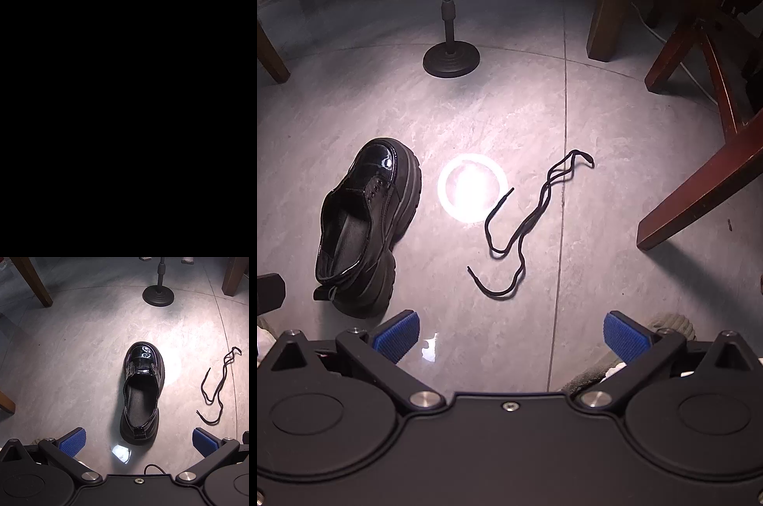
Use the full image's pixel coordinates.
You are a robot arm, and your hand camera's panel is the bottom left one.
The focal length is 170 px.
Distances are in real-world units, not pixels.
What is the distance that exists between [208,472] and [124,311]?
1.738 ft

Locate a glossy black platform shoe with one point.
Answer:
(143,392)

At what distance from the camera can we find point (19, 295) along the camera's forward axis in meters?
0.637

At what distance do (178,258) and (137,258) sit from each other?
0.204 metres

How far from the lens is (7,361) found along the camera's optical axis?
0.497 m

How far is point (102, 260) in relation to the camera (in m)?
0.654

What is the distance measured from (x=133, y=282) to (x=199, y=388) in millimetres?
462

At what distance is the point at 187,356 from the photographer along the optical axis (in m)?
0.439

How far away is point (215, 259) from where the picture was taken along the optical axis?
62.6 centimetres

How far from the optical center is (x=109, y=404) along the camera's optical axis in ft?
1.357

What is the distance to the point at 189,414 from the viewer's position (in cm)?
38.5

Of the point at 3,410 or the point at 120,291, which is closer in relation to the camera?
the point at 3,410

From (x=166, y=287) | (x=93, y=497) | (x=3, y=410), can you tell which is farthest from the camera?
(x=166, y=287)

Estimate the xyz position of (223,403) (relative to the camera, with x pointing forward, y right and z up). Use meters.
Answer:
(0.385, 0.260, -0.056)

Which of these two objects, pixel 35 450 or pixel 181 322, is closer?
pixel 35 450

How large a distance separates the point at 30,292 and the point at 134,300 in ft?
1.726

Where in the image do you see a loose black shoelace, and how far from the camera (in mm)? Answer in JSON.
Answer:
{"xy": [217, 388], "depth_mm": 398}

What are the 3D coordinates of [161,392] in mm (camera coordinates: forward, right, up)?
(410, 92, -28)

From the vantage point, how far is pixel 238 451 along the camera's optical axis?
7.2cm
